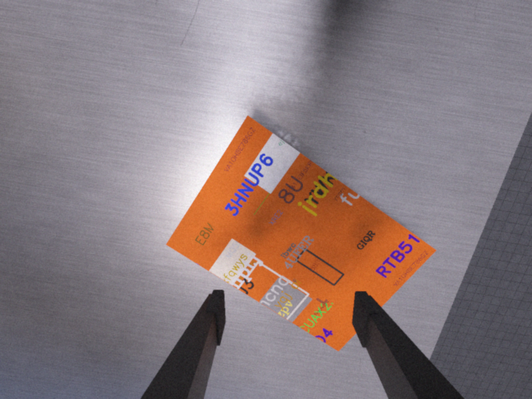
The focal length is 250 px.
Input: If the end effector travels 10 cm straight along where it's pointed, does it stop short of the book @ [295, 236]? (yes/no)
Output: No.
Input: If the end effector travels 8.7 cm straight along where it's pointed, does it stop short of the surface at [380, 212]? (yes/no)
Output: No.
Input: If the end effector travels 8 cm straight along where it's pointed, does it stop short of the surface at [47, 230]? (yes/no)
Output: Yes.
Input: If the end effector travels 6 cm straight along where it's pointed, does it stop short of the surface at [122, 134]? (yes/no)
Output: Yes.
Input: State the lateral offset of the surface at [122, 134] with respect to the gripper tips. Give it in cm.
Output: Left 13.2 cm.
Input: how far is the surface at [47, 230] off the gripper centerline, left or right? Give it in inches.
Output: Left 8.5 in.
